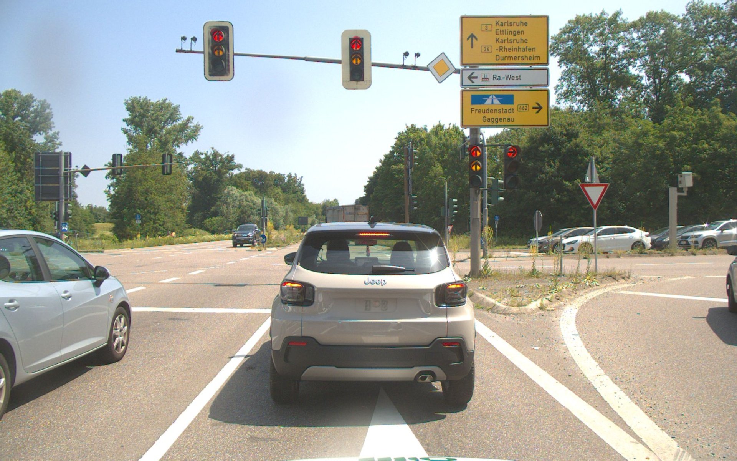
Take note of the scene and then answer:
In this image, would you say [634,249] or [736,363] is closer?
[736,363]

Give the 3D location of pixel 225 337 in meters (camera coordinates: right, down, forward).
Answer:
(-2.03, 1.44, 8.46)

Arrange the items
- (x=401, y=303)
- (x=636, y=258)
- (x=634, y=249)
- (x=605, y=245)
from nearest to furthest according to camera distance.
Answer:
1. (x=401, y=303)
2. (x=636, y=258)
3. (x=634, y=249)
4. (x=605, y=245)

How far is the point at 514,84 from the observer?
1676cm

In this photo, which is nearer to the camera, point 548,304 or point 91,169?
point 548,304

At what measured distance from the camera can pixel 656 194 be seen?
165ft

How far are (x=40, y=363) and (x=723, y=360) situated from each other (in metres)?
7.27

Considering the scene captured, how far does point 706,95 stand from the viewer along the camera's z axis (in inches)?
2470

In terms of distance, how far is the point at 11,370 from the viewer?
15.5 feet

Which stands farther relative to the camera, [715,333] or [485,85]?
[485,85]

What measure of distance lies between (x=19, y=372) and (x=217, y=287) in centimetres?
1083

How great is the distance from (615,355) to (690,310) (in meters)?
5.14

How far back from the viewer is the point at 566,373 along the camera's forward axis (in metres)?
6.60

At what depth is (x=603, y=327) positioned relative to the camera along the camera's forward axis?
9692 mm

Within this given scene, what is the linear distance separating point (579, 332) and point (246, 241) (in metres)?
44.0

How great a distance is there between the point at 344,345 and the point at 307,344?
29cm

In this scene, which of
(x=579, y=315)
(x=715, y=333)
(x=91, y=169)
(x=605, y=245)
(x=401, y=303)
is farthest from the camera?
(x=91, y=169)

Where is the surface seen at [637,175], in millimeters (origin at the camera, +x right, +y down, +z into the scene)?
(21978, -4060, 51810)

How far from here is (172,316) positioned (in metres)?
10.2

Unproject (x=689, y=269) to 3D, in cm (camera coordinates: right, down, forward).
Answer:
(1051, 137, 2069)

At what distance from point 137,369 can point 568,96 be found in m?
75.8

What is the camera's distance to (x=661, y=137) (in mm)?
51204

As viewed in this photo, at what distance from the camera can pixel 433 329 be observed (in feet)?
16.1
